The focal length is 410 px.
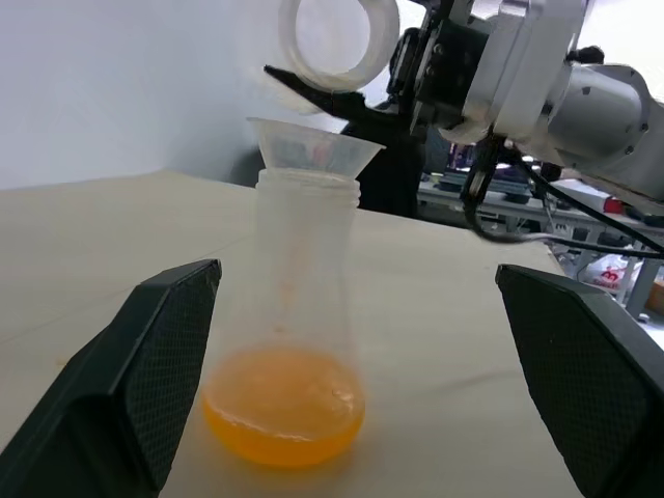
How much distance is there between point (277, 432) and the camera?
192mm

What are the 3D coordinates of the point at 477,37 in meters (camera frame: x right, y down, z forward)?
(0.061, -0.088, 0.168)

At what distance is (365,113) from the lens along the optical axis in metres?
0.226

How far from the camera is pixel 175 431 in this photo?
0.072m

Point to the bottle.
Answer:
(301, 311)

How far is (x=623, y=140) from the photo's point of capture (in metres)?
0.212

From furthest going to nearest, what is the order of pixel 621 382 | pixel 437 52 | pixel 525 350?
1. pixel 437 52
2. pixel 525 350
3. pixel 621 382

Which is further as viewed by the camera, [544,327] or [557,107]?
[557,107]

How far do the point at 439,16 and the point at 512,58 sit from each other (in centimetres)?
4.5

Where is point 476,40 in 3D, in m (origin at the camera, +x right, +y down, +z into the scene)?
(0.060, -0.087, 0.168)

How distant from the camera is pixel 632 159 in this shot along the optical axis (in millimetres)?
218

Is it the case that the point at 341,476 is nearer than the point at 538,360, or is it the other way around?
the point at 538,360

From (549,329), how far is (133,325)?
74 mm

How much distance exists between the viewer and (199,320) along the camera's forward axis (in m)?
0.086

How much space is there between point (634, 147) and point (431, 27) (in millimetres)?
127

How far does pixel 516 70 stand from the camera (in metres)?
0.166

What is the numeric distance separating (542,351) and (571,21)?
138 mm

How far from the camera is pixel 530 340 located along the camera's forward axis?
0.083 m
